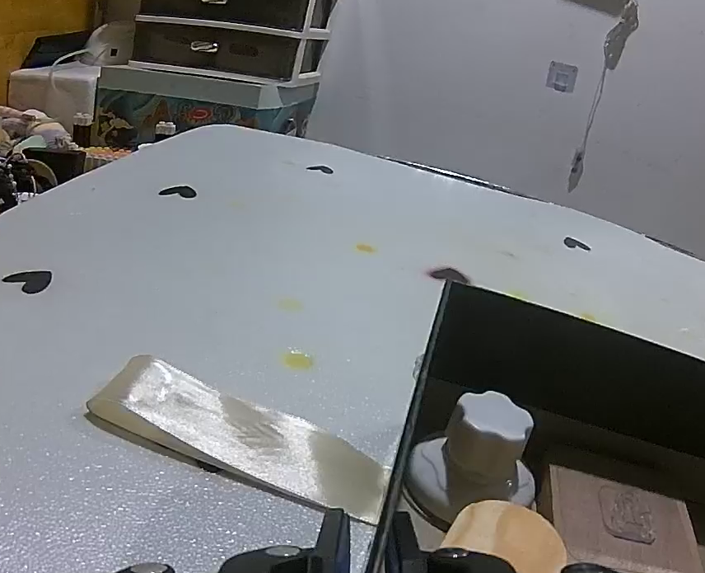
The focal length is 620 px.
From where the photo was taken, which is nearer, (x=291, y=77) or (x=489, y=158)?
(x=291, y=77)

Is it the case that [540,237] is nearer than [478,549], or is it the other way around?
[478,549]

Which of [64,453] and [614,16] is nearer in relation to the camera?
[64,453]

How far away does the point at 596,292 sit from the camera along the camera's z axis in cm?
44.7

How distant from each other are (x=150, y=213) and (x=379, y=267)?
16.3cm

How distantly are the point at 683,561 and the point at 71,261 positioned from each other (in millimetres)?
334

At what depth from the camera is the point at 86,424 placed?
0.691 feet

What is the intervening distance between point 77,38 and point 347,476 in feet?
4.013

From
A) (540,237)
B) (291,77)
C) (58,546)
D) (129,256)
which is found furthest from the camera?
(291,77)

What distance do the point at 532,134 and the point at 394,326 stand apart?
3.110 feet

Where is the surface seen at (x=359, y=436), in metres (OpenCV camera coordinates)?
(0.003, 0.060, 0.241)

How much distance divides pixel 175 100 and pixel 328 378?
84.9cm

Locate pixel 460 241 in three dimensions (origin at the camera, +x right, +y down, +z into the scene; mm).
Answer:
(83, -35, 472)

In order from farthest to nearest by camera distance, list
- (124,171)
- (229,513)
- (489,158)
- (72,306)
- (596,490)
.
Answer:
(489,158), (124,171), (72,306), (596,490), (229,513)

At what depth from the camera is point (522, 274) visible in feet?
1.450

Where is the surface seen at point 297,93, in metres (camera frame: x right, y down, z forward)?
(-0.101, -0.358, 1.098)

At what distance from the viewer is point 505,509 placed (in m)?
0.180

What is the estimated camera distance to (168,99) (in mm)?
988

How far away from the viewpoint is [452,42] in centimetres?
113.0

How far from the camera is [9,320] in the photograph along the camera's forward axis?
0.263m

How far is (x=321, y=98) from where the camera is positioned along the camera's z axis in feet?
4.030

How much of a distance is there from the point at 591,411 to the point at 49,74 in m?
1.096

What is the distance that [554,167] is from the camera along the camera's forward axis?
1167 millimetres
